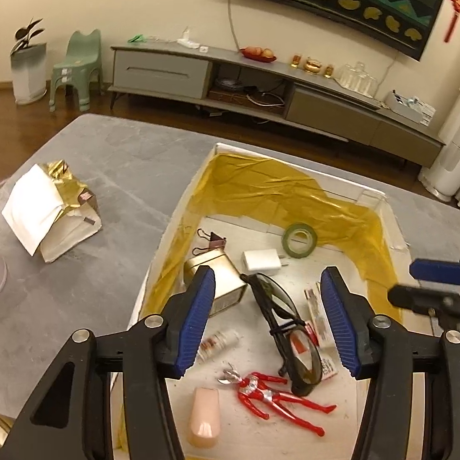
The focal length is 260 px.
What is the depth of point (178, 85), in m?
1.307
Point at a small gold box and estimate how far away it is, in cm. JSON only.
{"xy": [231, 288], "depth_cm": 23.8}
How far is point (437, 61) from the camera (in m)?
1.430
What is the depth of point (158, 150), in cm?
44.9
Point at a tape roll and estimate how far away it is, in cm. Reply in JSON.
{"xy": [299, 241], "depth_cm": 34.4}
